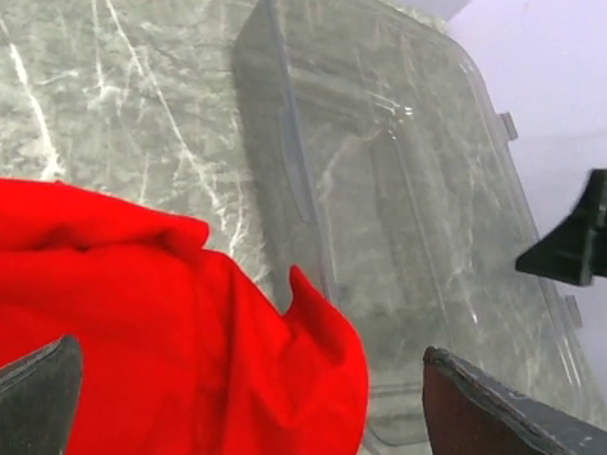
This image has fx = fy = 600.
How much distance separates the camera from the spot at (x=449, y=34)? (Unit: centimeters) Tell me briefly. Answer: The range from the camera to the spot at (x=449, y=34) is 94.3 cm.
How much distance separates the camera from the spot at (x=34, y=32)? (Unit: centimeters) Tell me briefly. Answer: The range from the camera to the spot at (x=34, y=32) is 43.8 cm.
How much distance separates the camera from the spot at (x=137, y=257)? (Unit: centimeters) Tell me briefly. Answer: The range from the camera to the spot at (x=137, y=257) is 32.0 cm.
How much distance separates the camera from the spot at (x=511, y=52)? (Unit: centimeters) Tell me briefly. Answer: The range from the camera to the spot at (x=511, y=52) is 87.3 cm.
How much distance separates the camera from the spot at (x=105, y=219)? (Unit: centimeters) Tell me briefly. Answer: The range from the camera to the spot at (x=105, y=219) is 31.2 cm.
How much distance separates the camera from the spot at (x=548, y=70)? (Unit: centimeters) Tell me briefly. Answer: The range from the camera to the spot at (x=548, y=70) is 83.7 cm.
